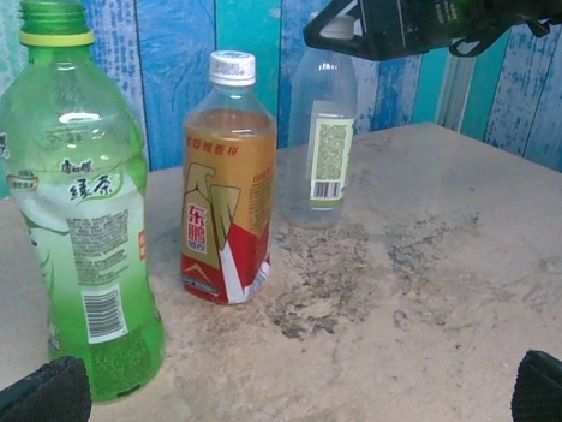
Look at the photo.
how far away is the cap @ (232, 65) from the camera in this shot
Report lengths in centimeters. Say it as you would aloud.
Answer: thirty centimetres
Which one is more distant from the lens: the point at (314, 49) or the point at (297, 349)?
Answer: the point at (314, 49)
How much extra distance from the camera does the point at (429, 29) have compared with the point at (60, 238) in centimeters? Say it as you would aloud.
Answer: eleven centimetres
